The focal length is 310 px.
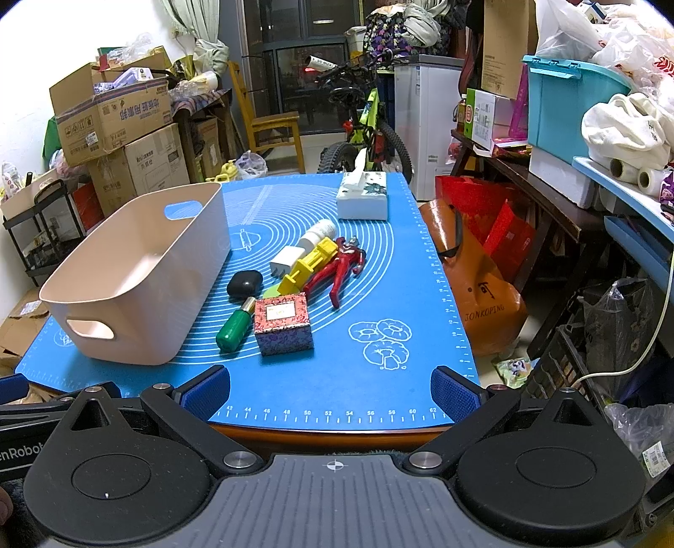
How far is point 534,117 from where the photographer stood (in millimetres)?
633

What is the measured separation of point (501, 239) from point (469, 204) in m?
0.28

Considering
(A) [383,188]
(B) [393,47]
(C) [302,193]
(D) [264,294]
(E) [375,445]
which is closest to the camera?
(E) [375,445]

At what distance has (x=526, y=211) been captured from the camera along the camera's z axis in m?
0.92

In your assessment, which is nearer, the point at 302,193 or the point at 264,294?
the point at 264,294

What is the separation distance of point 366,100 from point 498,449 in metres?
1.50

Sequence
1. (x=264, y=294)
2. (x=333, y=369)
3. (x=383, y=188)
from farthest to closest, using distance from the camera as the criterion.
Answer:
(x=383, y=188) > (x=264, y=294) > (x=333, y=369)

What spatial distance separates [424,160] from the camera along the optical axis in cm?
151.5

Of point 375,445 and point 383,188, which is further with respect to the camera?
point 383,188

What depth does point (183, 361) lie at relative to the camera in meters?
0.33

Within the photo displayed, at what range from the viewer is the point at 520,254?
0.84 metres

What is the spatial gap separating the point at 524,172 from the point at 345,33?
8.342ft

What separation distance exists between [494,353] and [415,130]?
1240 millimetres

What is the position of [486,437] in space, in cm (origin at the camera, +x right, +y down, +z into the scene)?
(3.7, 3.5, 6.5)

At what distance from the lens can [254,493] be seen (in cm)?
4.7

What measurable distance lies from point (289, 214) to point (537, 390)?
27.65 inches

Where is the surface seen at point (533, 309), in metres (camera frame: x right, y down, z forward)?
(0.585, 0.039, 0.798)

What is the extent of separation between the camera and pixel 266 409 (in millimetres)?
286

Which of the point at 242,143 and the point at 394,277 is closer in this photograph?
the point at 394,277

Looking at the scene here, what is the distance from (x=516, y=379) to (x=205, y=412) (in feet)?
2.79

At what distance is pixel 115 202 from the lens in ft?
3.34

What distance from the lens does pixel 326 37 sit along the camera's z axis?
2.37 m

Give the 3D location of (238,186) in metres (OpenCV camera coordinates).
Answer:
(-0.257, -0.294, 0.777)
